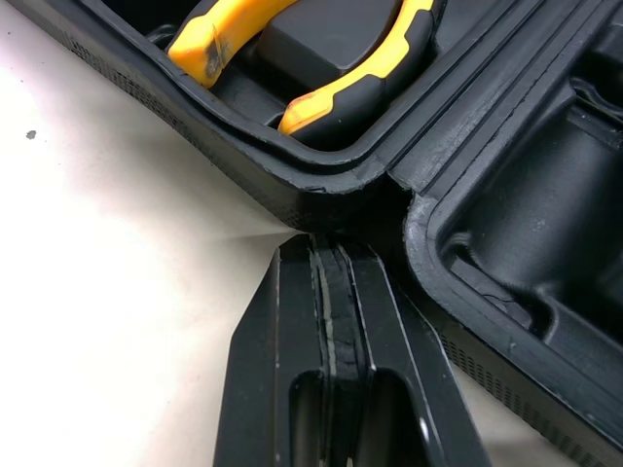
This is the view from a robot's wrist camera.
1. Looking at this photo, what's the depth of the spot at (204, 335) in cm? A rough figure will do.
9
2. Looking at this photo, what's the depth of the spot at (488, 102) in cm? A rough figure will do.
9
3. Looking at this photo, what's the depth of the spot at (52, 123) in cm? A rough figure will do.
12
